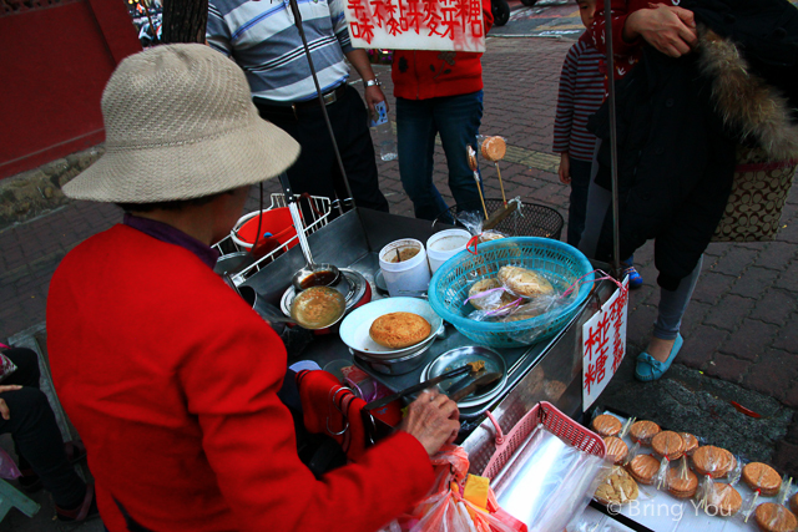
Which is the far one, the blue plastic basket seen at x=489, y=266 or the pink plastic basket seen at x=551, y=426? -> The more distant is the blue plastic basket.
Would you say the white ceramic bowl seen at x=378, y=309 lies more than 200cm from where the camera is? Answer yes or no. -> no
If I'm looking through this camera, how far away is the beige bucket hat? -> I'd estimate 72.9cm.
Which has the larger distance to the camera, point x=754, y=84 or point x=326, y=256? -> That would be point x=326, y=256.
